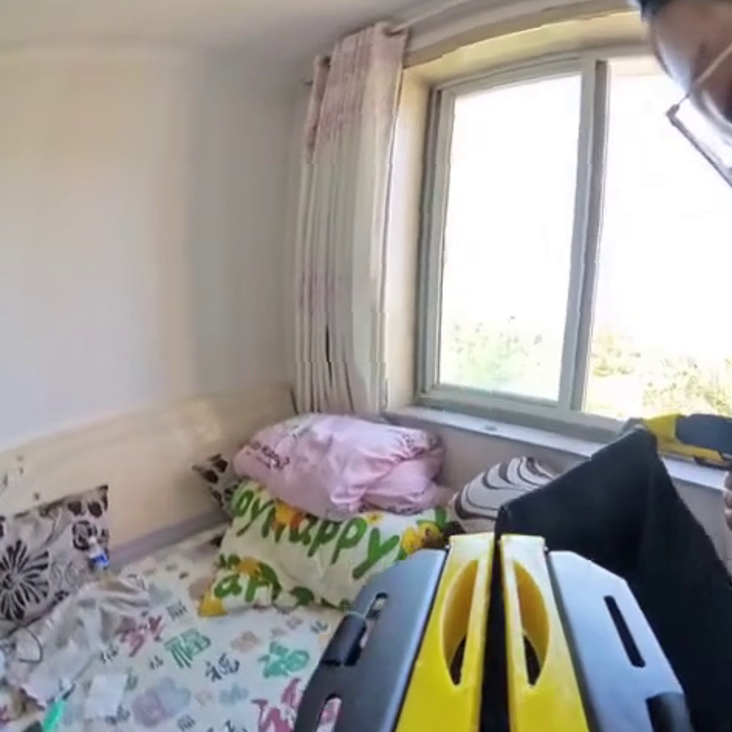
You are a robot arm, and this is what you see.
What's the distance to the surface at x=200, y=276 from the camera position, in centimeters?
The surface at x=200, y=276 sits about 244.1 cm away.
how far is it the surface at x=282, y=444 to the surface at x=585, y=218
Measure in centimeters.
About 156.4 cm, straight-line.
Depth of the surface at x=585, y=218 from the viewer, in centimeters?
Roughly 159.2 cm.
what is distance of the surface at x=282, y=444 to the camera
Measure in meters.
Somewhere near 1.953 m.
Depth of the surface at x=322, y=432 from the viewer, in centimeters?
The surface at x=322, y=432 sits about 191.7 cm away.
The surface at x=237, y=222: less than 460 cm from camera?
yes
